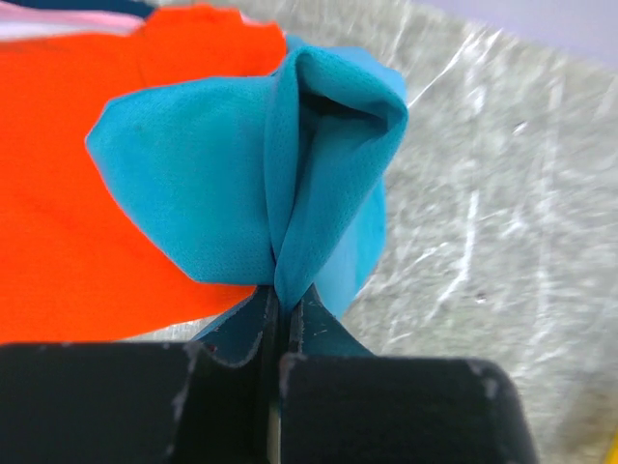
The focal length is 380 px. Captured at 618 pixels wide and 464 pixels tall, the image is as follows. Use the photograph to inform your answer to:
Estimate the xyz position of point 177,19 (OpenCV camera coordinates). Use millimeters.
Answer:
(-85, -139, 242)

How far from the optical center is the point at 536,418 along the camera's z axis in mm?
494

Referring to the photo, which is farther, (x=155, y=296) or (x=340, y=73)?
(x=155, y=296)

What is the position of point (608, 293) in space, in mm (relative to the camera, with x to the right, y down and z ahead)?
(394, 77, 489)

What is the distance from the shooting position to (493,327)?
45.2 centimetres

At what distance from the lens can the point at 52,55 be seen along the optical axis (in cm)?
21.8

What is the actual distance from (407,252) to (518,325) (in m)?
0.186

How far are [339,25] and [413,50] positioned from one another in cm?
7.9

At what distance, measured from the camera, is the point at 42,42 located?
216 mm

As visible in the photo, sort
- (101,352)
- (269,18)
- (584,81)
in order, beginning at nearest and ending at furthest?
(101,352) → (269,18) → (584,81)

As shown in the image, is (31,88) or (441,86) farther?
(441,86)

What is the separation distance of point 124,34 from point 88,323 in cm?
18.3

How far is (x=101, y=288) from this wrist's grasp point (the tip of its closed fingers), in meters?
0.157

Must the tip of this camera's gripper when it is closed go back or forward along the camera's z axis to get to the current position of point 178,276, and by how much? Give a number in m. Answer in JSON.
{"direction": "forward", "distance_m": 0.109}

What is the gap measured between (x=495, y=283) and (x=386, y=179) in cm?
19.0

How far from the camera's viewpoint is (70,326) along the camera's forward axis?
0.236 m

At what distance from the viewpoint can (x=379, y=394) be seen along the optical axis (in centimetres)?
3.1

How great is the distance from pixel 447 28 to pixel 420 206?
0.180 m

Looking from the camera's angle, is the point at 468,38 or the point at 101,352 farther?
the point at 468,38

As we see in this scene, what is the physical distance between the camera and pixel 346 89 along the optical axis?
0.397ft

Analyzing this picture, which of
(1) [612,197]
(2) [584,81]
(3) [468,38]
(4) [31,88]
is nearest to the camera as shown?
(4) [31,88]

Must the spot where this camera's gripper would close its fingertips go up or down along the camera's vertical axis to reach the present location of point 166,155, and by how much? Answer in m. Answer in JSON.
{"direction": "up", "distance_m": 0.048}

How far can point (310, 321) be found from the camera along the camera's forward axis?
94mm

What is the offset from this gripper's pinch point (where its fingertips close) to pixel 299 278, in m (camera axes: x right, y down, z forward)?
(0.003, -0.003, -0.028)

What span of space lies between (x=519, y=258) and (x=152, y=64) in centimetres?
42.9

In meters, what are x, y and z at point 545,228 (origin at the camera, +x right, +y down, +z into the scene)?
(0.283, -0.007, 0.446)

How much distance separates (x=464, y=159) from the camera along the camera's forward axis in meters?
0.405
